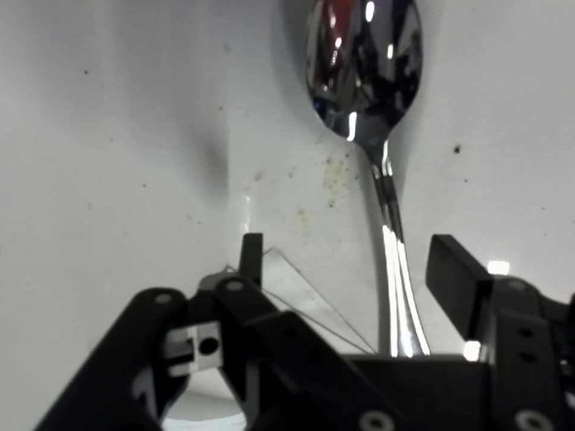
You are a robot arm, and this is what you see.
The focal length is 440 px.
Q: Can you tell me whether the surface at 541,238 or the surface at 284,38 is closer to the camera?
A: The surface at 284,38
Q: Q: distance between the surface at 284,38 and the surface at 389,25?
A: ~0.04 meters
Q: Which is farther away in this picture, the surface at 389,25 or the surface at 253,190?
A: The surface at 253,190
Q: What is the distance between the camera and the surface at 62,364?
A: ~0.23 meters
Q: depth of the surface at 179,276
A: ~0.21 meters
